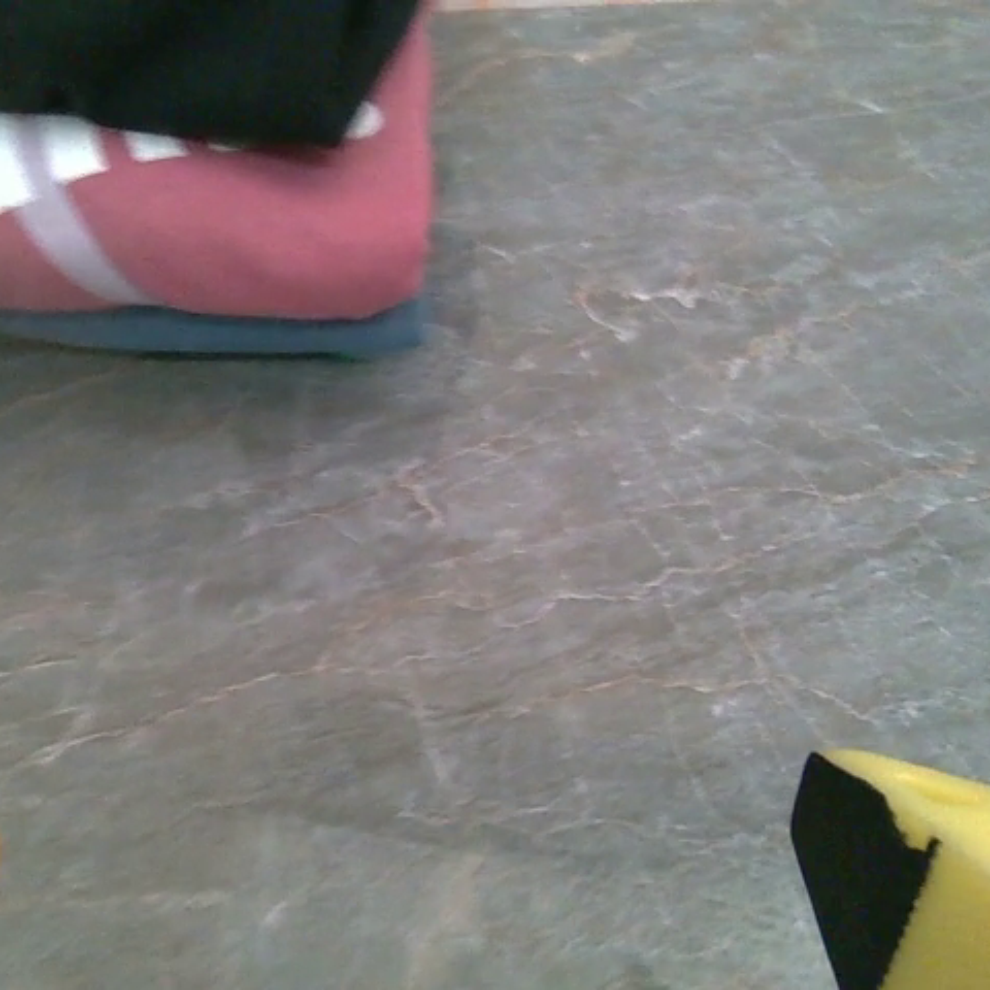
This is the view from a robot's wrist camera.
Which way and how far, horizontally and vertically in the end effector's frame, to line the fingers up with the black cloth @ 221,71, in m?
The gripper should go 0.036 meters to the left and 0.079 meters up.

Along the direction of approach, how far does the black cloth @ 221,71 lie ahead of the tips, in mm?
That'd be 118 millimeters.

